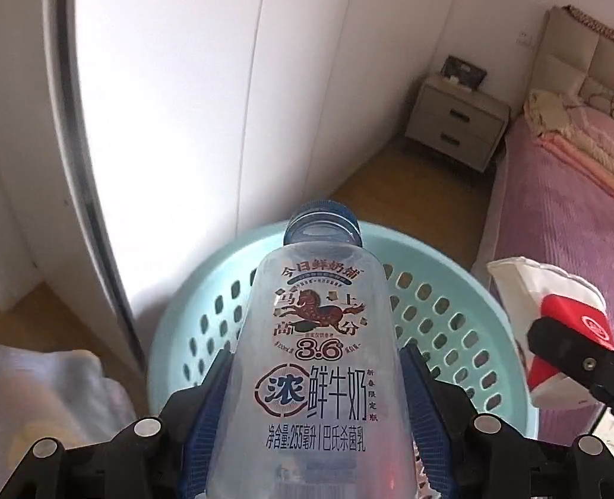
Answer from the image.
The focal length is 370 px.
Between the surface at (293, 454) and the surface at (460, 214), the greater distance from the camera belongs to the surface at (460, 214).
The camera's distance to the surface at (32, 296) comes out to 89 cm.
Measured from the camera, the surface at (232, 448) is 8 cm away.
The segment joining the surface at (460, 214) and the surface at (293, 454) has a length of 170 cm.
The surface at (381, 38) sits 108 cm from the camera.
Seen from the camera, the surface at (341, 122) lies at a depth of 117 cm.
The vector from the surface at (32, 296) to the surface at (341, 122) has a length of 115 cm.
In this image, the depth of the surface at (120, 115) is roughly 39 cm.
